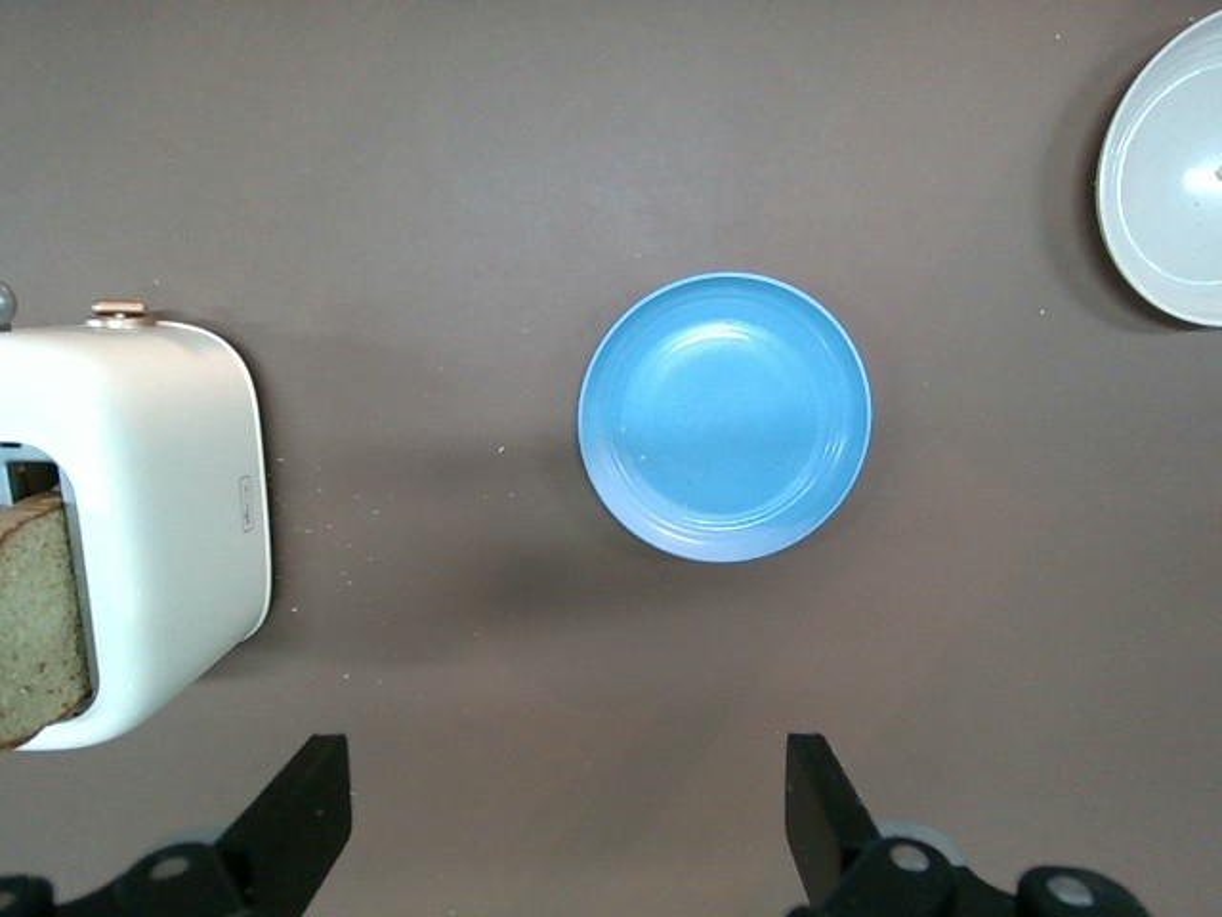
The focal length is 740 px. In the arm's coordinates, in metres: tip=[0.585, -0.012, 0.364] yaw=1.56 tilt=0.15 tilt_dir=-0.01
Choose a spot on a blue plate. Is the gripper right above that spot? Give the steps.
Blue plate: pixel (722, 411)
Spot straight below the gripper: (602, 434)
Error right in the image ≈ 0.084 m
Error up in the image ≈ 0.013 m
Image right, in the arm's axes = (cos(yaw), sin(yaw)) = (cos(1.56), sin(1.56)) = (0.011, 1.000)
Image up, in the arm's axes = (-sin(yaw), cos(yaw)) = (-1.000, 0.011)
Move = error right * image right + error up * image up = 0.084 * (0.011, 1.000) + 0.013 * (-1.000, 0.011) = (-0.012, 0.084) m
New position = tip + move = (0.585, -0.012) + (-0.012, 0.084) = (0.573, 0.072) m
Length of the move = sqrt((-0.012)^2 + 0.084^2) = 0.085 m
Lined up (within 0.02 m)? 0.085 >= 0.02, so no
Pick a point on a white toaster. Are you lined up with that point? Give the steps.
White toaster: pixel (125, 400)
Spot straight below the gripper: (602, 434)
Error right in the image ≈ -0.241 m
Error up in the image ≈ 0.047 m
Image right, in the arm's axes = (cos(yaw), sin(yaw)) = (cos(1.56), sin(1.56)) = (0.011, 1.000)
Image up, in the arm's axes = (-sin(yaw), cos(yaw)) = (-1.000, 0.011)
Move = error right * image right + error up * image up = -0.241 * (0.011, 1.000) + 0.047 * (-1.000, 0.011) = (-0.050, -0.240) m
New position = tip + move = (0.585, -0.012) + (-0.050, -0.240) = (0.535, -0.252) m
Length of the move = sqrt((-0.050)^2 + (-0.240)^2) = 0.245 m
Lined up (within 0.02 m)? 0.245 >= 0.02, so no
